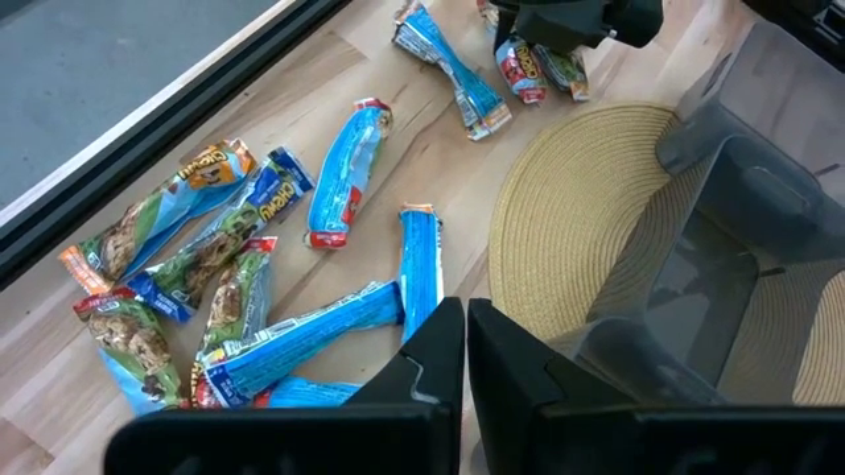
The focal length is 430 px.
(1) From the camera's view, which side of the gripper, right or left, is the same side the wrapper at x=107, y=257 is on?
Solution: left
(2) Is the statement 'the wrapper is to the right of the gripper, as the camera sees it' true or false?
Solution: false
